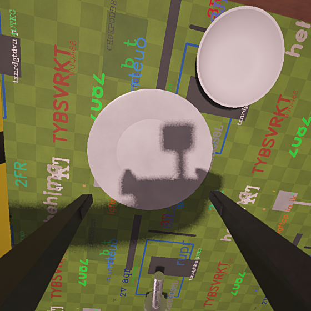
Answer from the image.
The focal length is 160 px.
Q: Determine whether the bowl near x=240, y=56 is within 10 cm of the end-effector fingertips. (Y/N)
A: N
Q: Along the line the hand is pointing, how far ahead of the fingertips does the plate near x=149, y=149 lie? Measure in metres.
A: 0.130 m
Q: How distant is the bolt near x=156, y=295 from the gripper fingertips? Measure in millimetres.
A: 299 mm
